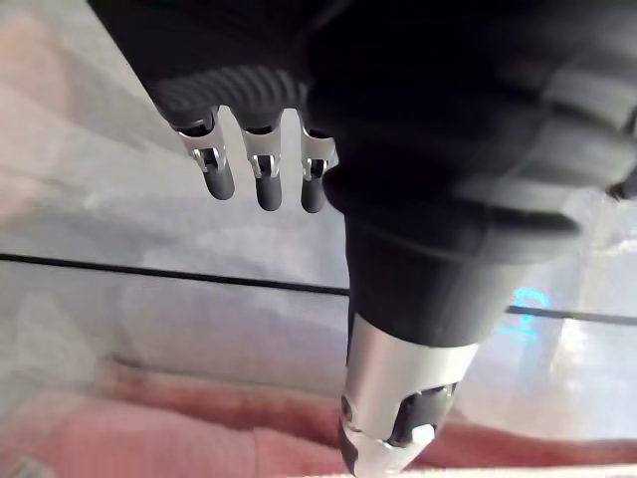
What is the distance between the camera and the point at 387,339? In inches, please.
Looks like 2.7 inches.
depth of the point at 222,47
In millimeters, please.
61 millimeters.
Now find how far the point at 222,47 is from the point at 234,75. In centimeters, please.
That's roughly 0.8 centimeters.
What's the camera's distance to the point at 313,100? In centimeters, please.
5.5 centimeters, roughly.
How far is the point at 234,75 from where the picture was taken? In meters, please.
I'd estimate 0.069 meters.
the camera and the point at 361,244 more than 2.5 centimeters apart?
Yes
